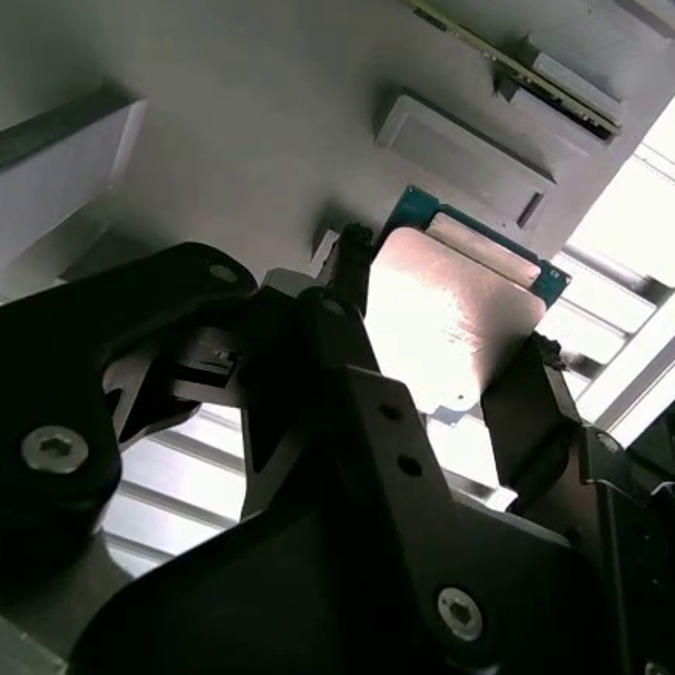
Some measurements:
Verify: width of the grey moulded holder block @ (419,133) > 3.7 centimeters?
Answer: Nope.
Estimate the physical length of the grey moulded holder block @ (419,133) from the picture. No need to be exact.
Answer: 6 centimeters.
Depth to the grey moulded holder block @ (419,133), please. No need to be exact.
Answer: 18 centimeters.
